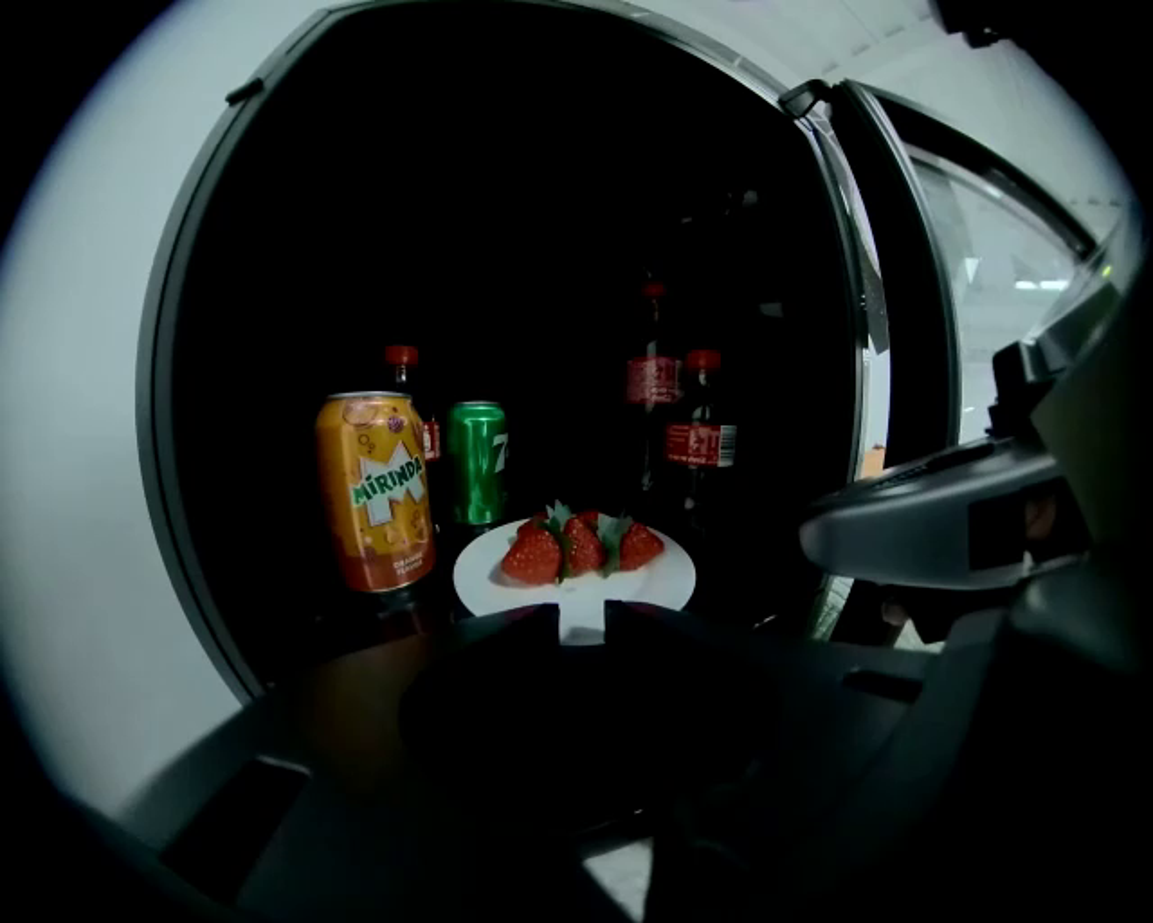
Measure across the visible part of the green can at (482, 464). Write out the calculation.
Real size ≈ 4.2 cm
Edge pixels: (453, 464), (503, 464)
Apparent size = 503 − 453 = 50 px
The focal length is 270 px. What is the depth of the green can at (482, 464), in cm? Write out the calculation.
Distance = focal length × real size / apparent size = 270 × 4.2 / 50 = 22.7 cm
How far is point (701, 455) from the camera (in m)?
0.184
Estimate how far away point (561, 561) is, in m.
0.148
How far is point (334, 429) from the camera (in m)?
0.104
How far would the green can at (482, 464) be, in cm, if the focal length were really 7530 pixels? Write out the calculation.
Distance = focal length × real size / apparent size = 7530 × 4.2 / 50 = 632.5 cm
